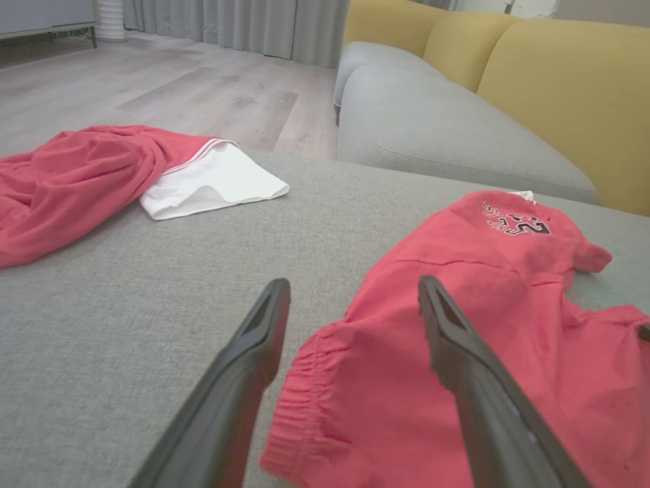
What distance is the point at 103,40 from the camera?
280.7cm

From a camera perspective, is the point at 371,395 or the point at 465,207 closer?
the point at 371,395

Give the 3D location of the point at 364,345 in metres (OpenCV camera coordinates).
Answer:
(0.018, 0.045, 0.144)

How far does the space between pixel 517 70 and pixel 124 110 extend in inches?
65.83

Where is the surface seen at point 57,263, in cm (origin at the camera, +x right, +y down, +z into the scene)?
(-18.2, 1.3, 23.3)

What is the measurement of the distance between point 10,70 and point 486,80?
242.2 centimetres

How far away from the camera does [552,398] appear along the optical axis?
0.158 metres

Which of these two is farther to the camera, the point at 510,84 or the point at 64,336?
the point at 510,84

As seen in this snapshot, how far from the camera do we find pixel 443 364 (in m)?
0.077

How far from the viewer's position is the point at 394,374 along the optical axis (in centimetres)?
15.3

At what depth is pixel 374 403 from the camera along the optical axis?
14.9 cm

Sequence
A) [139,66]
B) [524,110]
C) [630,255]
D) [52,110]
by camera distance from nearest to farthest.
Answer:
1. [630,255]
2. [524,110]
3. [52,110]
4. [139,66]

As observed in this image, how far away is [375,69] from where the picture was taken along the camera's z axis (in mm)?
1361

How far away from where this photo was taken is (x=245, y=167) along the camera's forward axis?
36.0 centimetres

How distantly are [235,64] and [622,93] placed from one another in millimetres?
2790

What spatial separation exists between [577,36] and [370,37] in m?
2.005

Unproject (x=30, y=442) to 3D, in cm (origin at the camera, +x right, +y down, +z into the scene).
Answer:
(-13.5, 9.1, 15.0)

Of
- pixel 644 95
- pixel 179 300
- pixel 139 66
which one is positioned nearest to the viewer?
pixel 179 300

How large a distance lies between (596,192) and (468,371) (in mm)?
893

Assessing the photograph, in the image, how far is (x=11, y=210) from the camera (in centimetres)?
25.3

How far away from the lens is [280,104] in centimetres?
204.9

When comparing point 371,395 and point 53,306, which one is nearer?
point 371,395

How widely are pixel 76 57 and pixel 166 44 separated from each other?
1.080m
